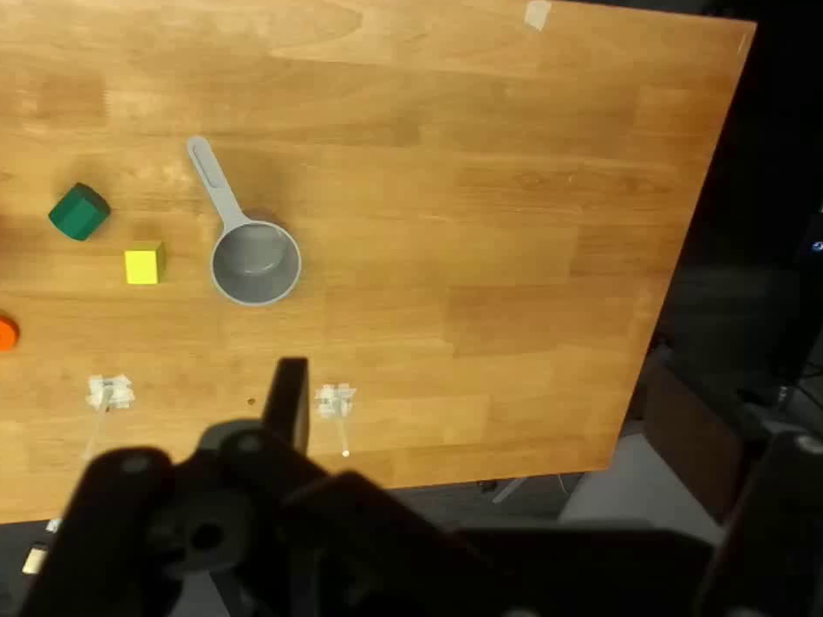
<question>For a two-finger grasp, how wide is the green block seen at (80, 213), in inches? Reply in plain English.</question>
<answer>The green block seen at (80, 213) has a width of 1.9 inches.</answer>
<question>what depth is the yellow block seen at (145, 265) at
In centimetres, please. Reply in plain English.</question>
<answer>The yellow block seen at (145, 265) is at a depth of 60.5 centimetres.</answer>
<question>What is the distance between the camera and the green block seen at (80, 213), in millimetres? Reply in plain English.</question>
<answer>The camera sees the green block seen at (80, 213) at a depth of 564 millimetres.</answer>
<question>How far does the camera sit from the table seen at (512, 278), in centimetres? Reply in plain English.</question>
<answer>The camera sees the table seen at (512, 278) at a depth of 74.1 centimetres.</answer>
